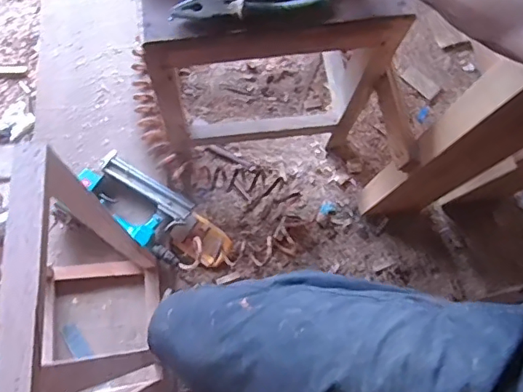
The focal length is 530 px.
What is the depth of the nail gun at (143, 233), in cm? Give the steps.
Endpoints: (81, 183), (176, 254)
True span ~ 22.9 cm
Span in pixels = sqrt((176 - 81)**2 + (254 - 183)**2) = 119 px
Depth = focal length * true span / span in pixels = 530 * 22.9 / 119 = 102.0 cm
